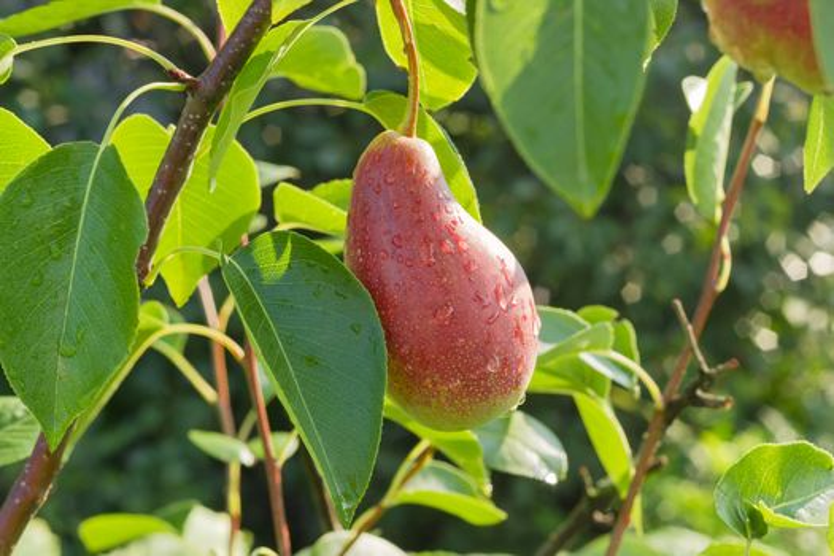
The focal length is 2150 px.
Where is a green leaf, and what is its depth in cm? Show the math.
Location: (308, 362)
Opposite edges: (274, 232), (362, 493)
Apparent size = sqrt((362 - 274)^2 + (493 - 232)^2) = 275 px
Real size ≈ 8.8 cm
Depth = focal length * real size / apparent size = 2150 * 8.8 / 275 = 68.8 cm
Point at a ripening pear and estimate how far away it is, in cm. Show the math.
Location: (437, 291)
Opposite edges: (380, 135), (491, 418)
Apparent size = sqrt((491 - 380)^2 + (418 - 135)^2) = 304 px
Real size ≈ 9.8 cm
Depth = focal length * real size / apparent size = 2150 * 9.8 / 304 = 69.3 cm
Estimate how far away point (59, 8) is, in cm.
69.9
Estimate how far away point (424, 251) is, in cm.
68.8
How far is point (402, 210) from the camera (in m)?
0.703
